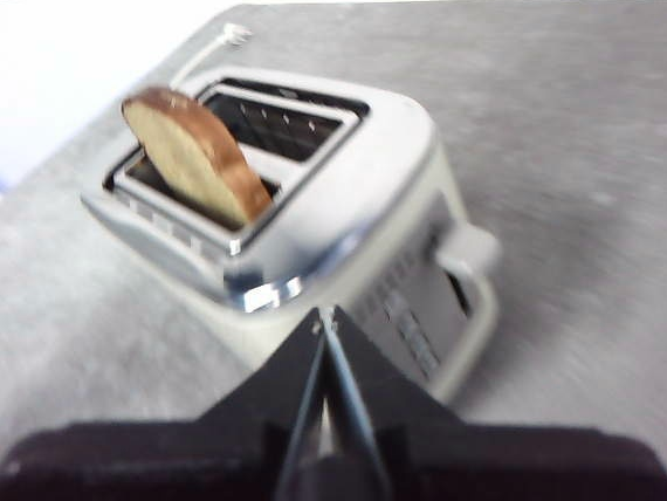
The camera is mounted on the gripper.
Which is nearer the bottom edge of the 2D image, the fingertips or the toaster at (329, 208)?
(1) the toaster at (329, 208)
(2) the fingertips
2
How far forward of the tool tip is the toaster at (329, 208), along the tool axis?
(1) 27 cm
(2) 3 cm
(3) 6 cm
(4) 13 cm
4
